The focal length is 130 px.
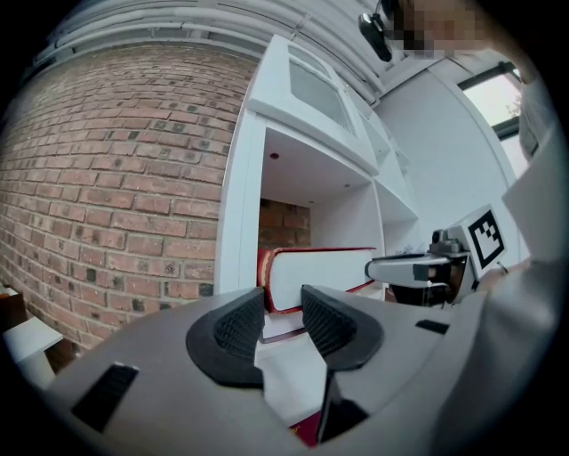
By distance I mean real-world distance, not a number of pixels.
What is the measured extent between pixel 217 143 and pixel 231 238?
469 millimetres

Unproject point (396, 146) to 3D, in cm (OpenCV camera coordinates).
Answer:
(82.0, -57.1, 71.6)

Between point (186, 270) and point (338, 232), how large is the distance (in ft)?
1.392

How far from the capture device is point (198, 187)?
14.27 inches

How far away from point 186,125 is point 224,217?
529mm

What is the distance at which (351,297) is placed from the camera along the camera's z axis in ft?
0.270

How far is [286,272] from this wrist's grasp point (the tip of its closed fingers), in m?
0.014

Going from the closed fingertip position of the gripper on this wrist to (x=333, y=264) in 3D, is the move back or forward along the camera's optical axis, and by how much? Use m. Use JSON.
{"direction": "forward", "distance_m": 0.029}

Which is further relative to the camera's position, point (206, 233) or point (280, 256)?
point (206, 233)

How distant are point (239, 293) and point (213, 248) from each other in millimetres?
312

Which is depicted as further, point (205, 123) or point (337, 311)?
point (205, 123)

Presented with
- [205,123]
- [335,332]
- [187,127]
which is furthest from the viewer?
[205,123]

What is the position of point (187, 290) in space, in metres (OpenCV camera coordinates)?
(-0.264, 0.181, 0.302)

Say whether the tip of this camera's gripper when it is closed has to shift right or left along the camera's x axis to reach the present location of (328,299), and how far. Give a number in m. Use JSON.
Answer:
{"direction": "right", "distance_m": 0.024}

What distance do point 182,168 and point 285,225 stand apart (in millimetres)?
396

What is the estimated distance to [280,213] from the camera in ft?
1.583

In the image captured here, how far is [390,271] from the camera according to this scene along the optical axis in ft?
0.417

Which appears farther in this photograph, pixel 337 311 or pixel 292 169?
pixel 292 169

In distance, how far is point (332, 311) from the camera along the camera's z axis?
0.242 ft

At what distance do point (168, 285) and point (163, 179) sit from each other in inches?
12.04

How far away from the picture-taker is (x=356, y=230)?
28.8 centimetres

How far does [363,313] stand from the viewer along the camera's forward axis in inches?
2.38

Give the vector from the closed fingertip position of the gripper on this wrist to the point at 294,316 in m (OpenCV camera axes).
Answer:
(0.004, 0.040, 0.011)

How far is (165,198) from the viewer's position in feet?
1.019

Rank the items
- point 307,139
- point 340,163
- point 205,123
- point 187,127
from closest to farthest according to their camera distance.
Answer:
point 307,139 < point 340,163 < point 187,127 < point 205,123

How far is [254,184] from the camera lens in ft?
0.409

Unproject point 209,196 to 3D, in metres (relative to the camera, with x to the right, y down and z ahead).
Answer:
(-0.225, -0.088, 0.376)
